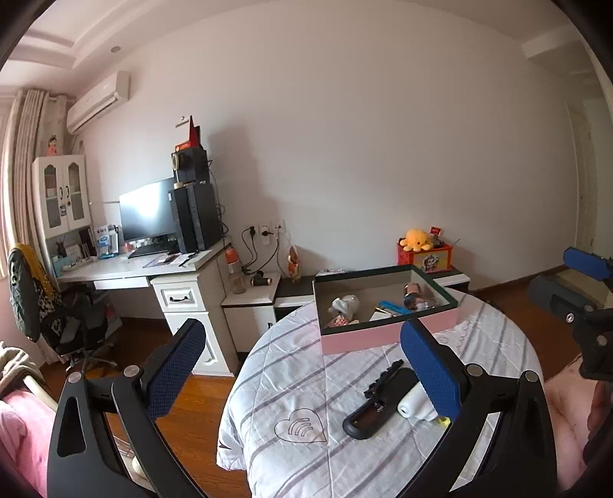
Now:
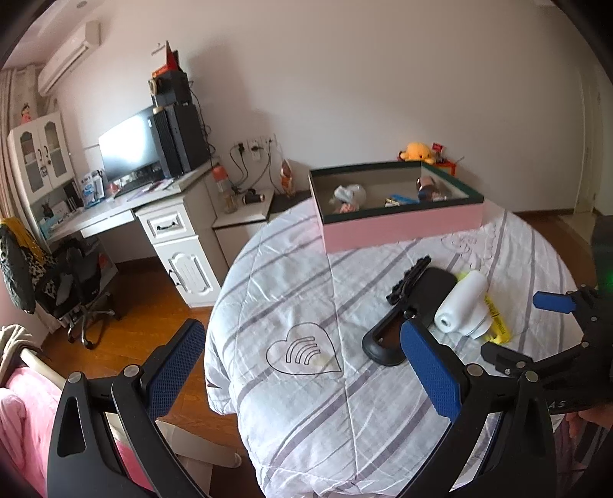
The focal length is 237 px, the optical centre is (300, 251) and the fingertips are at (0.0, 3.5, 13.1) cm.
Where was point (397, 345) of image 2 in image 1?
[366, 426]
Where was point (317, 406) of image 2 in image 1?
[308, 462]
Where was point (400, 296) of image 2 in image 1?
[373, 392]
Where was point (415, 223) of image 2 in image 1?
[396, 331]
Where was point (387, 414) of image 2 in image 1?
[355, 469]
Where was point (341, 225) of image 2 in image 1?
[335, 335]
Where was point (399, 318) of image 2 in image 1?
[371, 408]
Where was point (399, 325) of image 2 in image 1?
[371, 413]
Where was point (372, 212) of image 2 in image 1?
[361, 325]
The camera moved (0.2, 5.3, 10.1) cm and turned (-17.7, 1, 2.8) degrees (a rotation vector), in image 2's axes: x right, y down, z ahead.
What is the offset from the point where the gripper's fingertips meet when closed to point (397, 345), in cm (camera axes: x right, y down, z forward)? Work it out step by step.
Same point in image 1: (366, 426)
Lens distortion: too large to triangulate
Estimated depth ≈ 18.2 cm
Right of the camera ≈ 8.4 cm
Down from the camera ≈ 8.2 cm
Offset = (right, down, depth) − fingertips = (8.4, 8.2, 18.2) − (0.0, 3.5, 13.1) = (8.4, 4.7, 5.1) cm
Between the fingers? no
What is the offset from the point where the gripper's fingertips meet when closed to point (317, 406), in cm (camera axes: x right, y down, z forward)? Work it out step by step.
Same point in image 1: (308, 462)
Lens distortion: too large to triangulate
Estimated depth ≈ 16.0 cm
Right of the camera ≈ 1.4 cm
Down from the camera ≈ 12.4 cm
Offset = (right, down, depth) − fingertips = (1.4, 12.4, 16.0) − (0.0, 3.5, 13.1) = (1.4, 8.9, 2.9) cm
Between the fingers? no
